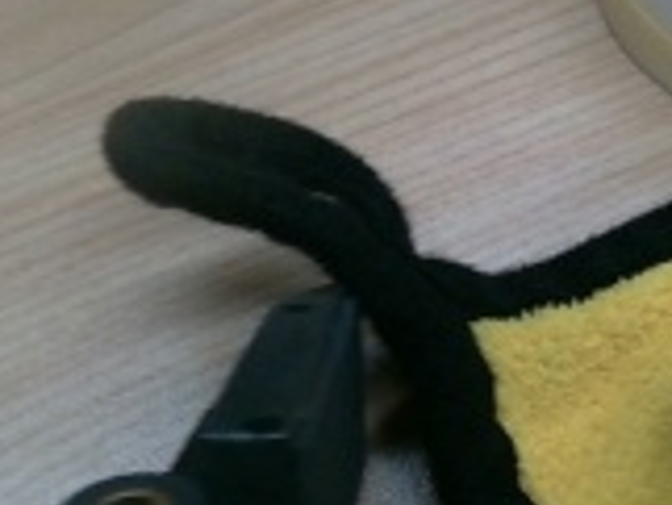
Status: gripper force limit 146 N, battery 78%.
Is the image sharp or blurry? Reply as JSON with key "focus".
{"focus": "blurry"}
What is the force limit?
The gripper force limit is 146 N.
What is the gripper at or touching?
Apparently the cloth's black edging
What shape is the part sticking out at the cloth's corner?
It is a narrow, curved loop with a rounded end.
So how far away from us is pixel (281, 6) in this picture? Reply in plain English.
The depth is 15.2 centimetres.
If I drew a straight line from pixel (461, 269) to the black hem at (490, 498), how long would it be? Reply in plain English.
Just about 3.5 centimetres.
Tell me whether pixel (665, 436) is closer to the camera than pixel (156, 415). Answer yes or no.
yes
